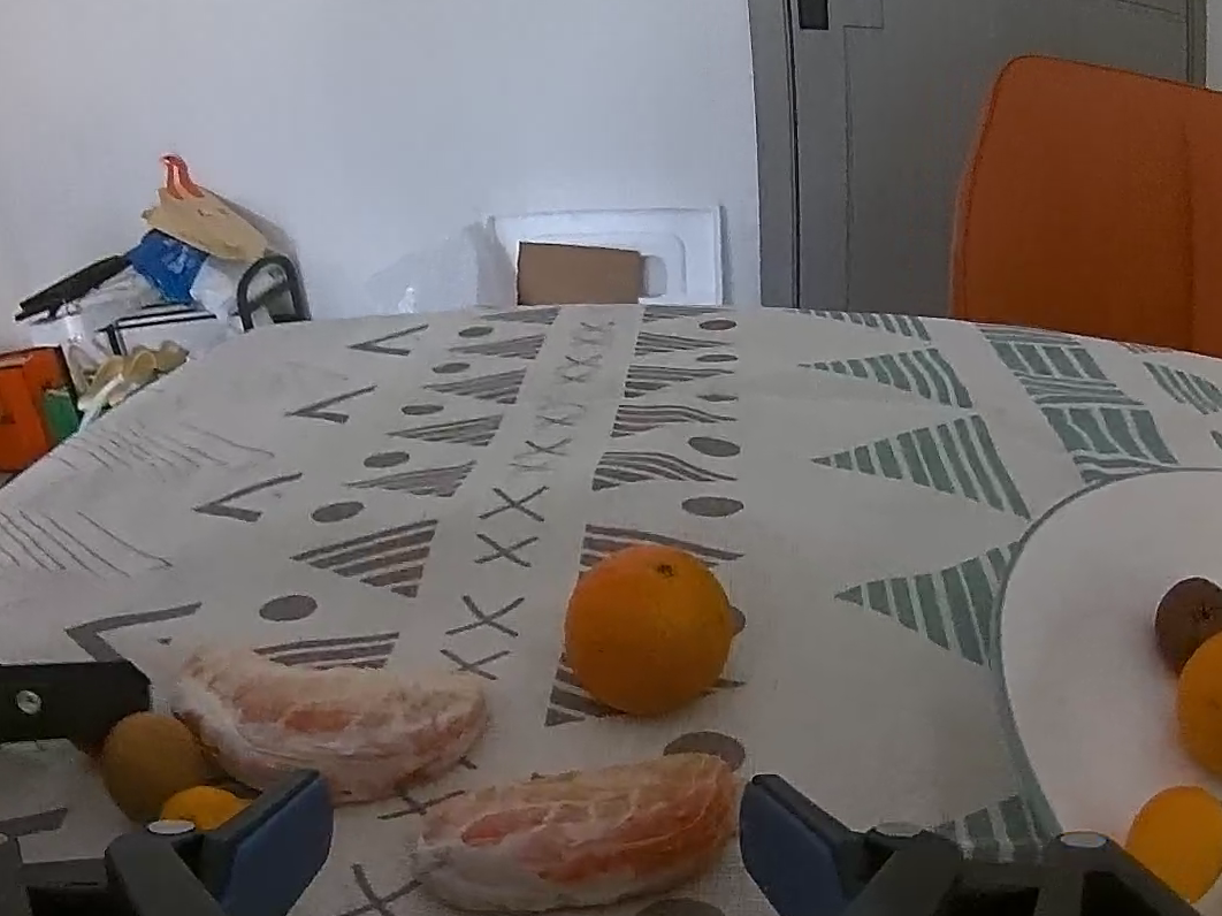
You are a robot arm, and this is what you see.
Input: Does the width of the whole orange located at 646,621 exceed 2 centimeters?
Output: Yes.
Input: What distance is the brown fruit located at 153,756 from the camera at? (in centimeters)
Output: ~18.4 centimeters.
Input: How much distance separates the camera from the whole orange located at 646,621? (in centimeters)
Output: ~19.9 centimeters.
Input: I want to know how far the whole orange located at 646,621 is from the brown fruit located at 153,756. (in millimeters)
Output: ~120 millimeters.
